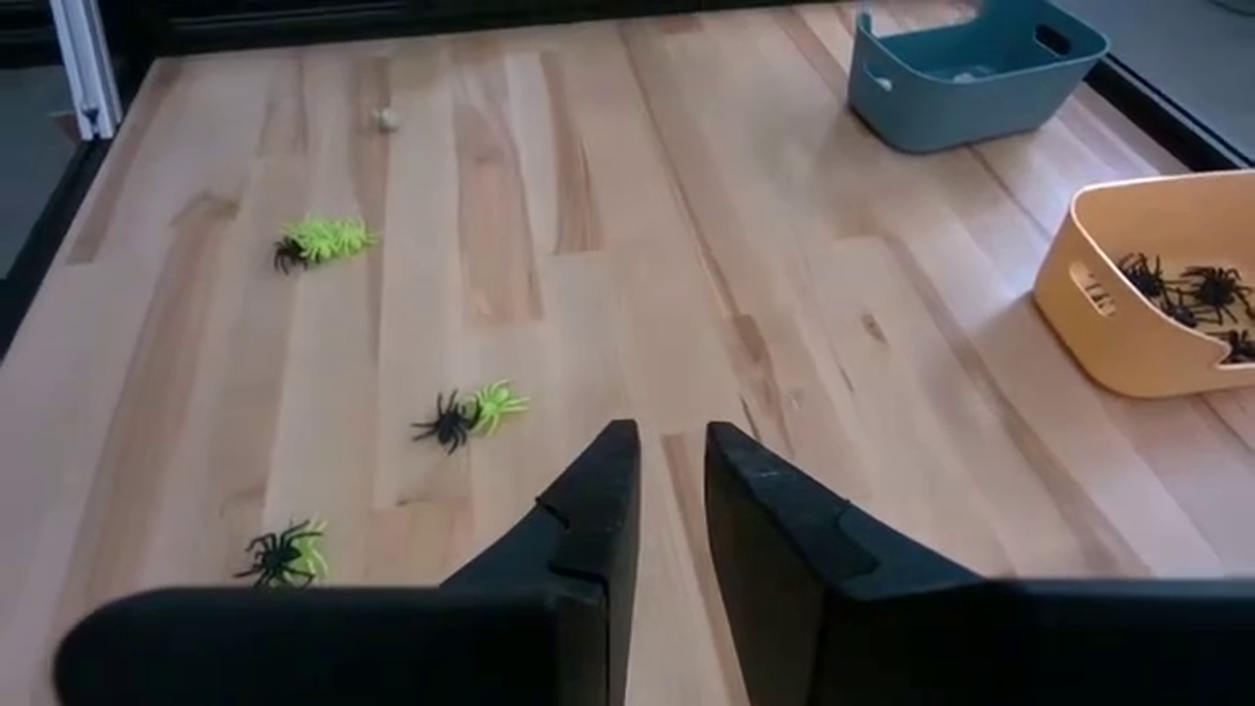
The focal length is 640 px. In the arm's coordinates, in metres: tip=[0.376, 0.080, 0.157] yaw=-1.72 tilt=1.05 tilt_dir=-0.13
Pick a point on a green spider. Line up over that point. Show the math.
Green spider: at (499, 403)
Going straight down, the gripper lands at: (665, 682)
Offset right in the picture ≈ -0.075 m
Offset up in the picture ≈ 0.121 m
Picture right, in the arm's axes = (cos(yaw), sin(yaw)) = (cos(-1.72), sin(-1.72)) = (-0.149, -0.989)
Picture up, in the arm's axes = (-sin(yaw), cos(yaw)) = (0.989, -0.149)
Move = offset right · picture right + offset up · picture up = -0.075 · (-0.149, -0.989) + 0.121 · (0.989, -0.149) = (0.131, 0.056) m
Target = tip + move = (0.376, 0.080) + (0.131, 0.056) = (0.507, 0.136) m
Length of the move = √(0.131² + 0.056²) = 0.142 m
Lined up to begin with (within 0.02 m)? 0.142 ≥ 0.02, so no
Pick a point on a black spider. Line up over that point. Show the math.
Black spider: at (455, 422)
Going straight down, the gripper lands at: (665, 682)
Offset right in the picture ≈ -0.094 m
Offset up in the picture ≈ 0.110 m
Picture right, in the arm's axes = (cos(yaw), sin(yaw)) = (cos(-1.72), sin(-1.72)) = (-0.149, -0.989)
Picture up, in the arm's axes = (-sin(yaw), cos(yaw)) = (0.989, -0.149)
Move = offset right · picture right + offset up · picture up = -0.094 · (-0.149, -0.989) + 0.110 · (0.989, -0.149) = (0.123, 0.077) m
Target = tip + move = (0.376, 0.080) + (0.123, 0.077) = (0.499, 0.157) m
Length of the move = √(0.123² + 0.077²) = 0.145 m
Lined up to begin with (within 0.02 m)? 0.145 ≥ 0.02, so no
